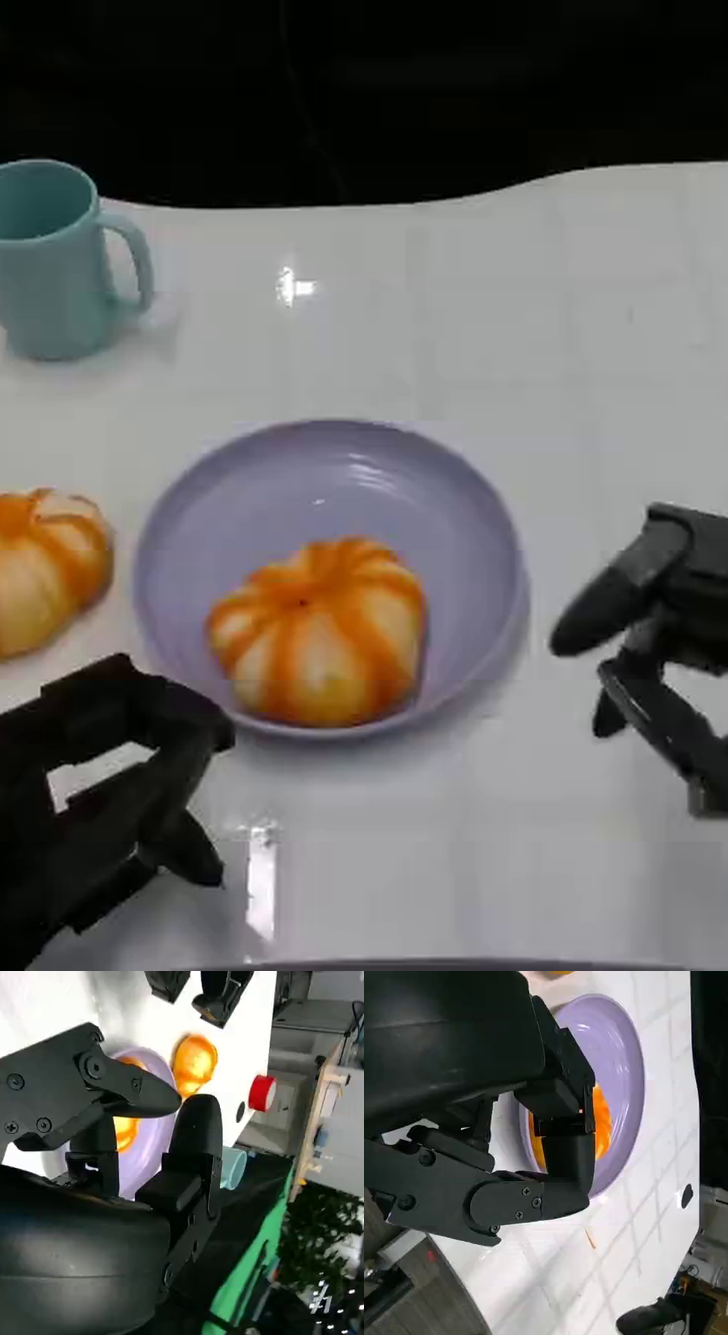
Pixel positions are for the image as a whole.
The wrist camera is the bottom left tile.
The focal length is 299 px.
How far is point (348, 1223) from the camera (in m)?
3.772
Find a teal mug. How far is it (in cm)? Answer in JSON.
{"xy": [231, 1169], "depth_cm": 51.8}
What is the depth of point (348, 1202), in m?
3.795
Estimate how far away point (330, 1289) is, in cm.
399.1
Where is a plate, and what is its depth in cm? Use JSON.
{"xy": [147, 1133], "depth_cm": 41.2}
